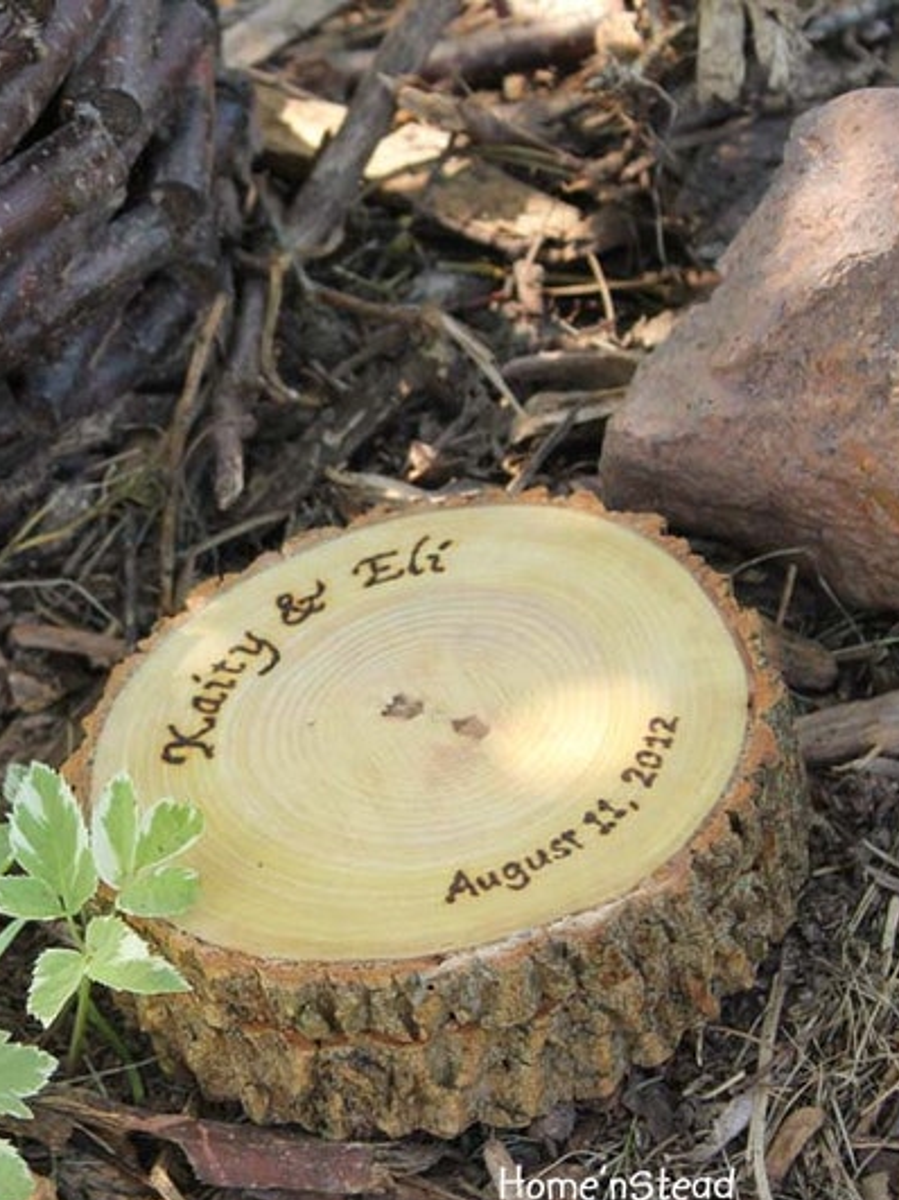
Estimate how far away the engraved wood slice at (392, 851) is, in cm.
103.1
